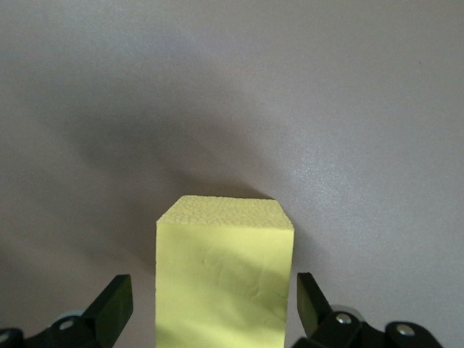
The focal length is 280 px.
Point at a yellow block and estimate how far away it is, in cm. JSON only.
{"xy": [225, 249], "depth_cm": 11.6}
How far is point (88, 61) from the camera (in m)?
0.17
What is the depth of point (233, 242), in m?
0.12
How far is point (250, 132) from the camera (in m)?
0.17
